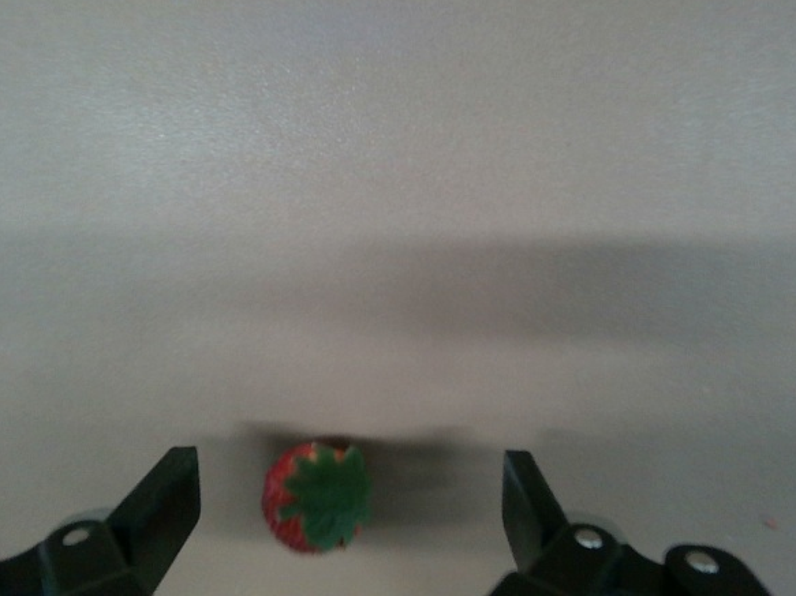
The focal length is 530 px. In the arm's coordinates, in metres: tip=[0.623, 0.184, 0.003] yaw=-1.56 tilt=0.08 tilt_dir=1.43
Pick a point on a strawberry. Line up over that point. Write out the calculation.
Strawberry: pixel (316, 487)
Spot straight below the gripper: (356, 462)
Gap right in the picture ≈ -0.011 m
Gap up in the picture ≈ -0.004 m
Picture right, in the arm's axes = (cos(yaw), sin(yaw)) = (cos(-1.56), sin(-1.56)) = (0.011, -1.000)
Picture up, in the arm's axes = (-sin(yaw), cos(yaw)) = (1.000, 0.011)
Move = gap right · picture right + gap up · picture up = -0.011 · (0.011, -1.000) + (-0.004) · (1.000, 0.011) = (-0.004, 0.011) m
Goal = tip + move = (0.623, 0.184) + (-0.004, 0.011) = (0.619, 0.195) m
Length of the move = √((-0.004)² + 0.011²) = 0.012 m
Lined up to begin with (within 0.02 m)? 0.012 < 0.02, so yes
